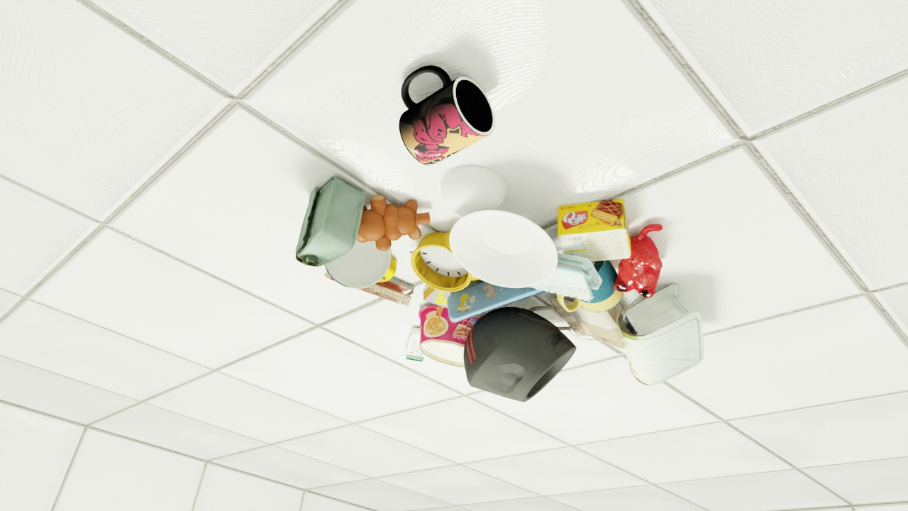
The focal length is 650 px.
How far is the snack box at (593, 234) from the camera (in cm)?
104.3
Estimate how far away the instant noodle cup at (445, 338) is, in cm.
138.6
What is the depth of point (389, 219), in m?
1.05
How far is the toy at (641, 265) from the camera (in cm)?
109.8
